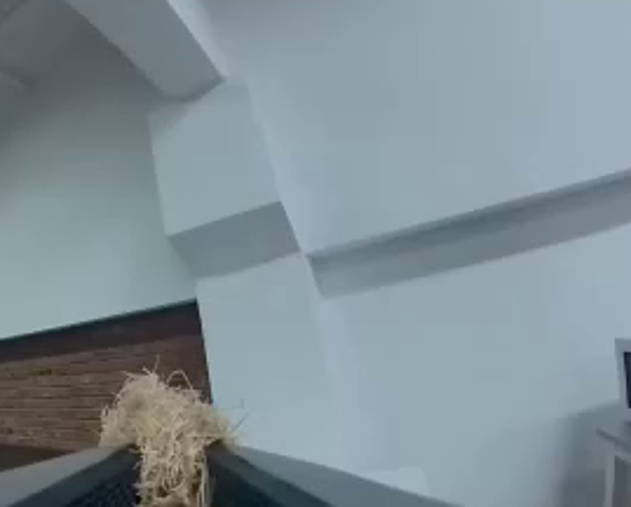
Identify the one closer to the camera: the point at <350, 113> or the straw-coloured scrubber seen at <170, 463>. straw-coloured scrubber seen at <170, 463>
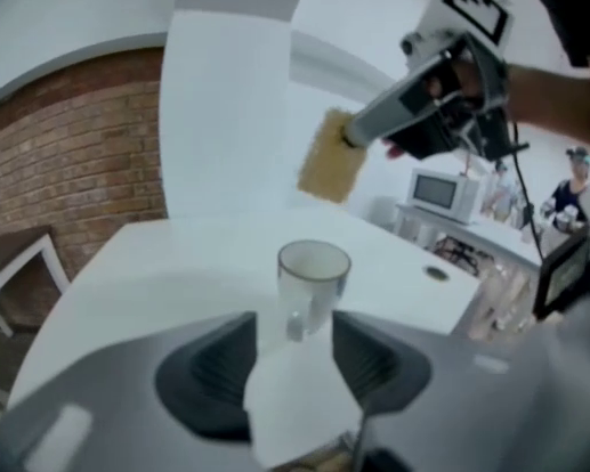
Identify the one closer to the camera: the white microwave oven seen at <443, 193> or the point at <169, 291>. point at <169, 291>
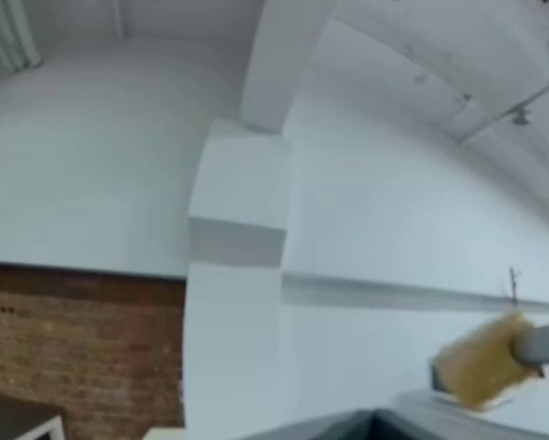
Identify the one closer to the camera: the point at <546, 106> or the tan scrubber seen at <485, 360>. tan scrubber seen at <485, 360>
